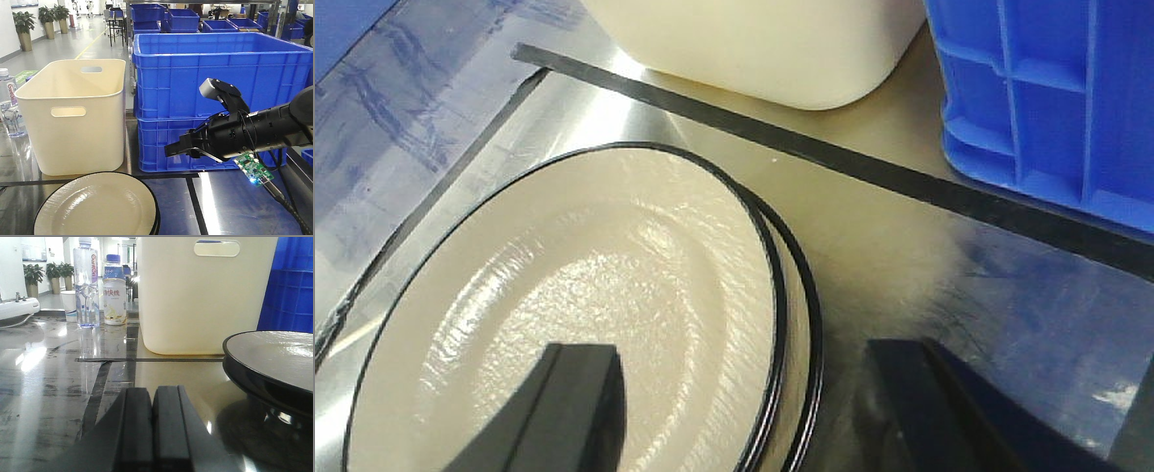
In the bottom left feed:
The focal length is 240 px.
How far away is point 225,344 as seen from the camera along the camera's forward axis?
1.030ft

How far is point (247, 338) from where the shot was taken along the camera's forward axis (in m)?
0.347

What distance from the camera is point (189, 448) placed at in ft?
0.238

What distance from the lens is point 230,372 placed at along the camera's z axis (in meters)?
0.274

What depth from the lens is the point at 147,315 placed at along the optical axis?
448mm

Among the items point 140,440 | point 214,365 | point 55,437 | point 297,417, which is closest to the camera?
point 140,440

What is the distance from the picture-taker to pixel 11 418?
0.853 ft

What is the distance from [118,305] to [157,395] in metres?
0.581

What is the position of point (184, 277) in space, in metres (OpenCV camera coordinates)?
(0.055, -0.113, 0.408)

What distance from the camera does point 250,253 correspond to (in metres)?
0.403

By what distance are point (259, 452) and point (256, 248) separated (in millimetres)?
320

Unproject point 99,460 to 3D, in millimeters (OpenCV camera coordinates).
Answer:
(-14, 30, 64)

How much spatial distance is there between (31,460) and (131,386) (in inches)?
6.29

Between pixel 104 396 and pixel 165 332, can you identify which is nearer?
pixel 104 396

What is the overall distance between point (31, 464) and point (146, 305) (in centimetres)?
30.7

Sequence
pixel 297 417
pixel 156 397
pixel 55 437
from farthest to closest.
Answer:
pixel 55 437 → pixel 297 417 → pixel 156 397

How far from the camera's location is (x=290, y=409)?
211mm

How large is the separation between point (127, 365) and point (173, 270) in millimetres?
177

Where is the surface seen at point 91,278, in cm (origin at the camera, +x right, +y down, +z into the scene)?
(-15.0, -16.4, 60.1)

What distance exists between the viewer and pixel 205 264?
0.403m

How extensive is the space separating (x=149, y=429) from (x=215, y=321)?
380 millimetres

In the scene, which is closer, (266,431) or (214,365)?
(266,431)

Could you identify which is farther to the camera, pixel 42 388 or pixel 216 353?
pixel 216 353
